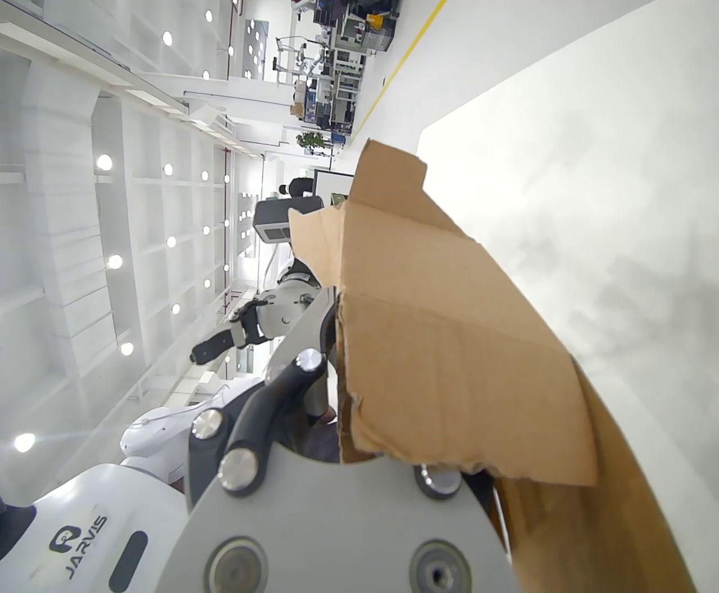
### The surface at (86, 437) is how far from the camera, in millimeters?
Its depth is about 3652 millimeters.

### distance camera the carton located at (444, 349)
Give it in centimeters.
Roughly 7.8 centimeters from the viewpoint.

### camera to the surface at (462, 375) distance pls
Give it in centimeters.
Maybe 7.3 centimeters.

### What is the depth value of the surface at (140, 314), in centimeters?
Depth: 473.6 centimeters.

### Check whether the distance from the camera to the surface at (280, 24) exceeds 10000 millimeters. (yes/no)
No.

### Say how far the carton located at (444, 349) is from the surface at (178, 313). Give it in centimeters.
Looks like 694.0 centimeters.

